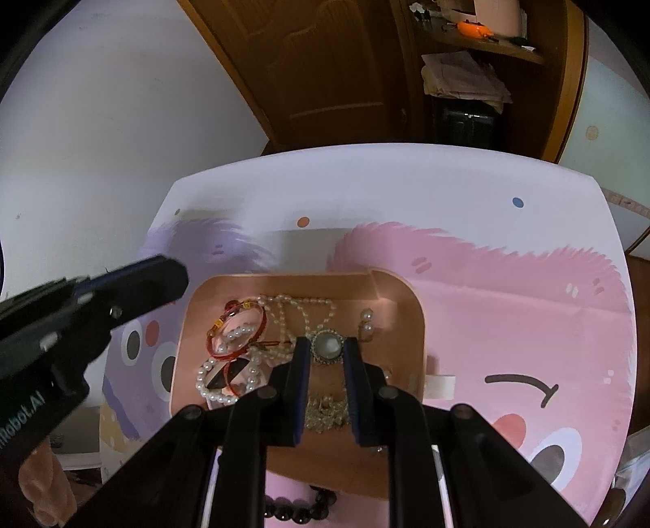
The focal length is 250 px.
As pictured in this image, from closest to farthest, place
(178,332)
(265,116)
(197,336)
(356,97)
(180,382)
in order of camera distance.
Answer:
(180,382) < (197,336) < (178,332) < (356,97) < (265,116)

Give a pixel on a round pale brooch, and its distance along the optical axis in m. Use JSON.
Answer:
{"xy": [327, 345], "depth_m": 0.124}

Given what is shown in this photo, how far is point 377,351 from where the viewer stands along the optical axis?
16.6 cm

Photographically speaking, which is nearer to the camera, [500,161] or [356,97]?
[500,161]

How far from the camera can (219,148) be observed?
3.284 ft

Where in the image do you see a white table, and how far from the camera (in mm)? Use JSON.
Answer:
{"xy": [244, 191], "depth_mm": 284}

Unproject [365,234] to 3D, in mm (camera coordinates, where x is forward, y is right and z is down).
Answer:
(209, 34, -38)

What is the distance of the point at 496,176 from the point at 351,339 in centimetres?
22.0

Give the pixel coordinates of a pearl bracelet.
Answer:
(211, 390)

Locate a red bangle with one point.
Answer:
(238, 325)

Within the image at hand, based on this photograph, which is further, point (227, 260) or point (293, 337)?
point (227, 260)

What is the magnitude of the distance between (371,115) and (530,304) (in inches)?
50.83

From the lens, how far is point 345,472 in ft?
0.396

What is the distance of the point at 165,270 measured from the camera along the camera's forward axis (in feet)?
0.299

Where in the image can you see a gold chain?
[327,410]

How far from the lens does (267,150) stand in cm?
132.3

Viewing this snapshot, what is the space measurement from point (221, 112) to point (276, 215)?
3.695ft

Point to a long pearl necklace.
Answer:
[301,305]

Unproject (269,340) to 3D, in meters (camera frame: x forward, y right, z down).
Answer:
(0.192, -0.045, 0.049)

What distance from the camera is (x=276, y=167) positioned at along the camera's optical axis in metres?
0.283

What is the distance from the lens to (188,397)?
16.6 cm

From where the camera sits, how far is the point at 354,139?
49.29 inches
